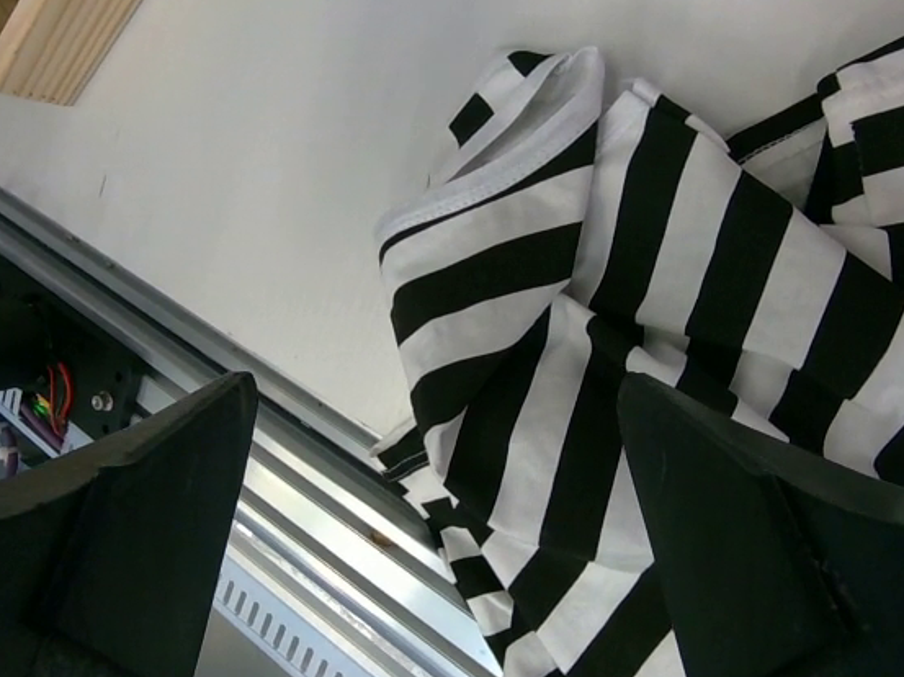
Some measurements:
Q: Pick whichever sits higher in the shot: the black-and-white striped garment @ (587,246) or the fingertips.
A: the black-and-white striped garment @ (587,246)
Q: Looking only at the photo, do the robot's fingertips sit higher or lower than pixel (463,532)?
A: higher
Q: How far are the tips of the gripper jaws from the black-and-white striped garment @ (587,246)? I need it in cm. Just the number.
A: 12
